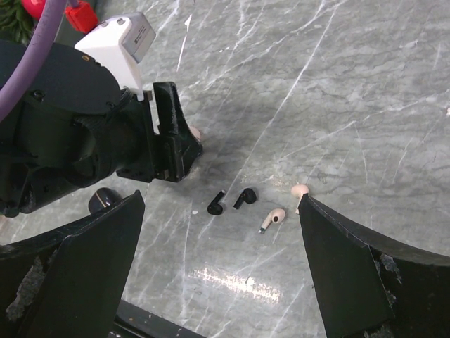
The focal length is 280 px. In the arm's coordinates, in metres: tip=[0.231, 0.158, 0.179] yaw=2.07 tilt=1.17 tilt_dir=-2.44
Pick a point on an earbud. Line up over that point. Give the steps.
Earbud: at (277, 215)
Going straight down, the gripper lands at: (294, 220)
Error right in the picture ≈ -0.015 m
Error up in the picture ≈ 0.006 m
Picture right, in the arm's axes = (cos(yaw), sin(yaw)) = (cos(2.07), sin(2.07)) = (-0.479, 0.878)
Picture up, in the arm's axes = (-sin(yaw), cos(yaw)) = (-0.878, -0.479)
Move = error right × picture right + error up × picture up = -0.015 × (-0.479, 0.878) + 0.006 × (-0.878, -0.479) = (0.002, -0.016) m
Goal = tip + move = (0.231, 0.158) + (0.002, -0.016) = (0.233, 0.142) m
Length of the move = √(0.002² + (-0.016)²) = 0.016 m
Lined up to begin with (within 0.02 m)? 0.016 < 0.02, so yes
